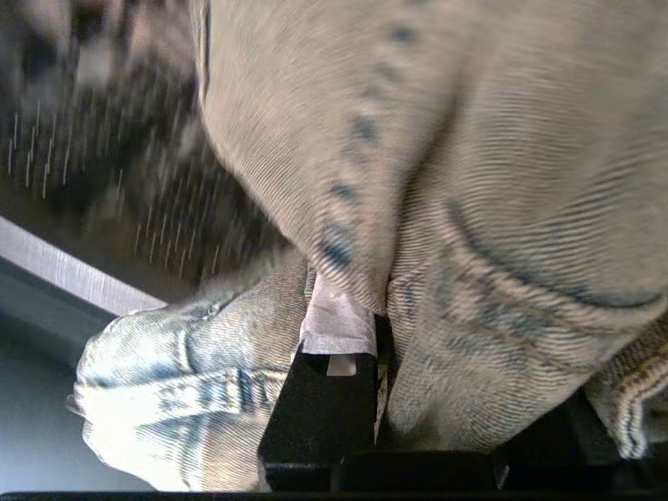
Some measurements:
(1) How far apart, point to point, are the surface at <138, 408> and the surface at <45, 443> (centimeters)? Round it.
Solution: 6
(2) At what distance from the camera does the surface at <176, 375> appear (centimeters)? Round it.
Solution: 13
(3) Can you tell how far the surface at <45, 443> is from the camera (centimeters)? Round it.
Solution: 16
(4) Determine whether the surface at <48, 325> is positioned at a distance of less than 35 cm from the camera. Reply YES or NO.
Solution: YES
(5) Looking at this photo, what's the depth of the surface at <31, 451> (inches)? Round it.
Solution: 6
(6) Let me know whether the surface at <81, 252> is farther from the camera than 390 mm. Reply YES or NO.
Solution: NO
